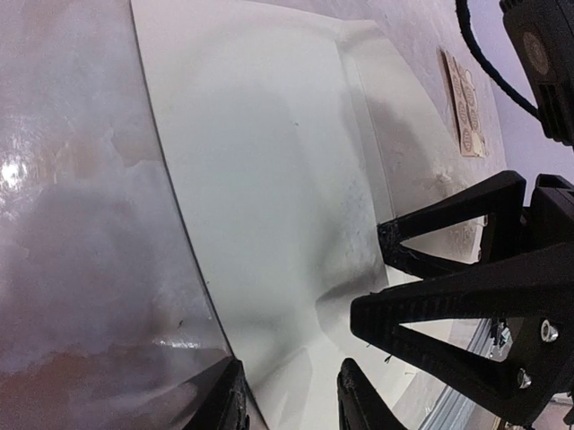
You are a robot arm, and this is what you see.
Depth of the spot at pixel (204, 95) from the viewer? No need to be exact. Tell me briefly.

Depth: 0.09 meters.

Okay, the spot at pixel (542, 328) versus the spot at pixel (291, 351): which one's closer to the camera? Answer in a sentence.

It's the spot at pixel (542, 328).

What is the distance between the camera and the spot at pixel (364, 417)? No need to be exact. Answer in a sentence.

That's 0.06 meters.

How far does the camera sit from the spot at pixel (279, 109)? No need to be exact. Tell me briefly.

Approximately 0.11 meters.

Distance, the spot at pixel (542, 328) to the spot at pixel (204, 95)? No need to be exact. Tell me briefly.

Approximately 0.12 meters.

